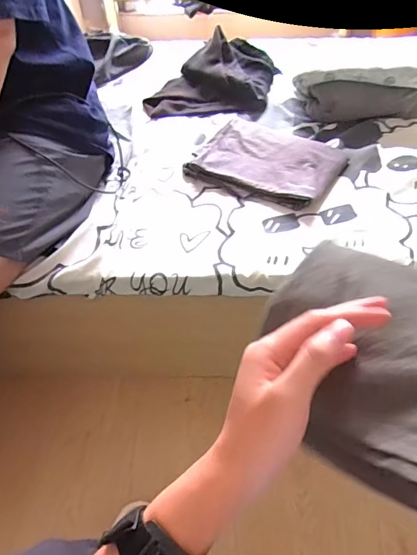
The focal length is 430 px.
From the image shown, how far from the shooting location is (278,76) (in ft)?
3.766

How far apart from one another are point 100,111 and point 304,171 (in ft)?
1.367

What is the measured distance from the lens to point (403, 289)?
0.365 m

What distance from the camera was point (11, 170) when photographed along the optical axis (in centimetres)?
69.7

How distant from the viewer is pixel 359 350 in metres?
0.343

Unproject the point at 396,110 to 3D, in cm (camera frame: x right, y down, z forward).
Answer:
(43.2, -38.5, 98.8)

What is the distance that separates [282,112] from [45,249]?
2.104ft

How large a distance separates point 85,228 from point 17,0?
0.364 metres

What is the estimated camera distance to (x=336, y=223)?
783 millimetres

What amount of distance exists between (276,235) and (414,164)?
0.371 m

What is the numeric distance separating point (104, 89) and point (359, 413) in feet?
3.607

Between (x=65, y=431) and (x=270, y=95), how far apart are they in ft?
3.019

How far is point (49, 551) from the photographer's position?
31.8 centimetres

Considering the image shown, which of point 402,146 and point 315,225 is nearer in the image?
point 315,225

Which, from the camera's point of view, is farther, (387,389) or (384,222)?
(384,222)

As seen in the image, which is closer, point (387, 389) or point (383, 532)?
point (387, 389)

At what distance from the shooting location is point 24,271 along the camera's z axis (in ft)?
2.394

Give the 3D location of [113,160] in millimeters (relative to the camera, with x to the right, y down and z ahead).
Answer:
(-201, -249, 914)

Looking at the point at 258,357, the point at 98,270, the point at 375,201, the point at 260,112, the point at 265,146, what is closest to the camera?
the point at 258,357

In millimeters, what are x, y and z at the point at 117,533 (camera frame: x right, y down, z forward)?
(-54, 151, 254)

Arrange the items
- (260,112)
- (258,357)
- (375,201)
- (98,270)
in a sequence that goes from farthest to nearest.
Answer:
(260,112) > (375,201) > (98,270) > (258,357)

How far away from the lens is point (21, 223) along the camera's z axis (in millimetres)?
696

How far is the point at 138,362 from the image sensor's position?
0.955 meters
